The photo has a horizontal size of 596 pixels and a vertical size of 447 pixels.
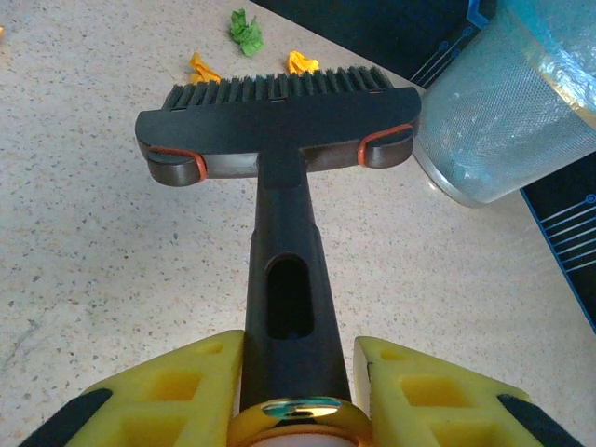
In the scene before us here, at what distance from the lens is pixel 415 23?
60.9cm

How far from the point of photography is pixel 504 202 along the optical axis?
680 millimetres

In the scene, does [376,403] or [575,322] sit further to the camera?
[575,322]

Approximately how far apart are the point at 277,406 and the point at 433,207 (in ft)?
1.652

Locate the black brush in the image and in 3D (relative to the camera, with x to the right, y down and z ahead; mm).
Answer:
(279,121), at (-8, -43, 152)

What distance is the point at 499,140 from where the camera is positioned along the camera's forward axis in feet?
1.600

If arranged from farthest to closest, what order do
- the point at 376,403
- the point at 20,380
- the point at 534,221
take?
the point at 534,221 > the point at 20,380 > the point at 376,403

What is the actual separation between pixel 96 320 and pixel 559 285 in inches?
28.27

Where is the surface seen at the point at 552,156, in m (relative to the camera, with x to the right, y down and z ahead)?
(0.341, -0.088, 0.480)

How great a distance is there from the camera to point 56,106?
0.935ft

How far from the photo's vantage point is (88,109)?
0.299m

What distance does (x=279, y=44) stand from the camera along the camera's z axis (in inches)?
20.32

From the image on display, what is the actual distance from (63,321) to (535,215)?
837mm

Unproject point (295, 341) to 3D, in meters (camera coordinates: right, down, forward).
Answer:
(-0.001, 0.027, 0.082)

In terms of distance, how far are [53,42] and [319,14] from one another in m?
0.394

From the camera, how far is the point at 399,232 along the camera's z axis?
0.452 metres

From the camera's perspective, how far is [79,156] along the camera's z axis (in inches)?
10.85

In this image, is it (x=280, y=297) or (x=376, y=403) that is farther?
(x=280, y=297)
